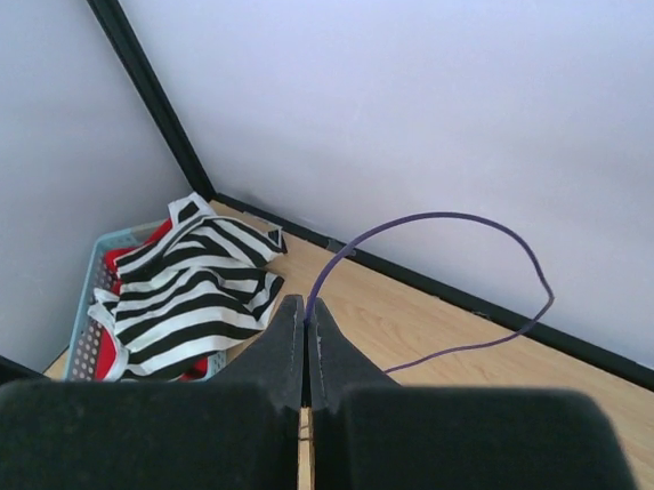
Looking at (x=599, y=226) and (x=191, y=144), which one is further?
(x=191, y=144)

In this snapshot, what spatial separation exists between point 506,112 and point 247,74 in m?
0.339

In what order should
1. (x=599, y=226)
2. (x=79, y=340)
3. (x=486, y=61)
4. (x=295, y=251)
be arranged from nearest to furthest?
(x=486, y=61) < (x=599, y=226) < (x=79, y=340) < (x=295, y=251)

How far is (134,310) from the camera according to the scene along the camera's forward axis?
0.647m

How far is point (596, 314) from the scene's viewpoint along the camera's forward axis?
21.79 inches

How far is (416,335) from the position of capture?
0.631m

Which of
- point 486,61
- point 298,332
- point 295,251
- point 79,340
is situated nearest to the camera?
point 298,332

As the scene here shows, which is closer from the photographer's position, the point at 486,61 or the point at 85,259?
the point at 486,61

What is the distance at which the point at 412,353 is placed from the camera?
615mm

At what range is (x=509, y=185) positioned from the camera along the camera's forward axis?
48.2cm

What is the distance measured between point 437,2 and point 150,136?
0.585 m

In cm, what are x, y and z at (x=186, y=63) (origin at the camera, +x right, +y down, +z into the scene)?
(-20.5, -26.5, 65.2)

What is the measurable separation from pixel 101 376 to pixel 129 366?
5.1 centimetres

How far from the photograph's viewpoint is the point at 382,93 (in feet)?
1.596

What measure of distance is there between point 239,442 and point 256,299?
679mm

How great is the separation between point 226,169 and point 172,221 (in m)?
0.171

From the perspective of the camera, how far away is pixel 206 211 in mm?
709

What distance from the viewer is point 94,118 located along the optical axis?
27.47 inches

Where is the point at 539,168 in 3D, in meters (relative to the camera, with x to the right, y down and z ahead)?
(0.210, -0.075, 0.446)

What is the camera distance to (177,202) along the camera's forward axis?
721 mm

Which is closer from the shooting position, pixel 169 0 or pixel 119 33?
pixel 169 0

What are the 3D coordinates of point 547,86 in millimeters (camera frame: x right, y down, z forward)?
(186, -134, 380)

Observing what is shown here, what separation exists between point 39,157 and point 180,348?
35.9 cm
